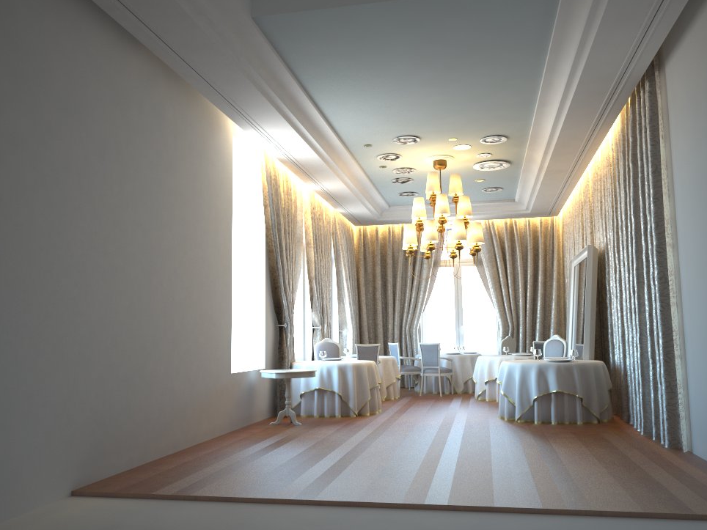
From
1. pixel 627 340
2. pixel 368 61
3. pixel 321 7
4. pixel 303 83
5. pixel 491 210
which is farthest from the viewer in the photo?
pixel 491 210

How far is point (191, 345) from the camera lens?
754 centimetres

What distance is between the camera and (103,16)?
6.00 meters

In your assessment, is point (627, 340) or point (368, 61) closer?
point (368, 61)

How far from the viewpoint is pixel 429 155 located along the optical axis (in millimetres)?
11158

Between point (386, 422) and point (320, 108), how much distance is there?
4.52 m

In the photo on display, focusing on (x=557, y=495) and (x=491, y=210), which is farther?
(x=491, y=210)

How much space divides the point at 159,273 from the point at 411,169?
6306mm

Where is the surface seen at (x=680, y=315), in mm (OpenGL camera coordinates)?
(3454, -535, -6895)

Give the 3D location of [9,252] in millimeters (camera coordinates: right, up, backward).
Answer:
(-2487, 90, -4693)

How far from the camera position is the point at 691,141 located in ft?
20.8

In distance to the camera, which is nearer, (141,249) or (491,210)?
(141,249)

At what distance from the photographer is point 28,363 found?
484cm

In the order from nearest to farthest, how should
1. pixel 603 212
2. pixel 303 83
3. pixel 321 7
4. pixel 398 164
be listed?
1. pixel 321 7
2. pixel 303 83
3. pixel 603 212
4. pixel 398 164

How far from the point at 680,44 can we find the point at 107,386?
6460mm

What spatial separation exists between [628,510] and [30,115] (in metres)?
5.23

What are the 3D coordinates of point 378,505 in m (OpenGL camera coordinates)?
(0.18, -1.77, -4.79)

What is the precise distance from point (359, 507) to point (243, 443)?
10.2ft

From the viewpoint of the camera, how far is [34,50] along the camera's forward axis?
5.04 meters

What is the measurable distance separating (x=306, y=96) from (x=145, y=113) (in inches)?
90.5

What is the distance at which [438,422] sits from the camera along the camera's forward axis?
365 inches

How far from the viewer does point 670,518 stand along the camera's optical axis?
4405 millimetres

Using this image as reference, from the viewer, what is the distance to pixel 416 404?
11.9 m
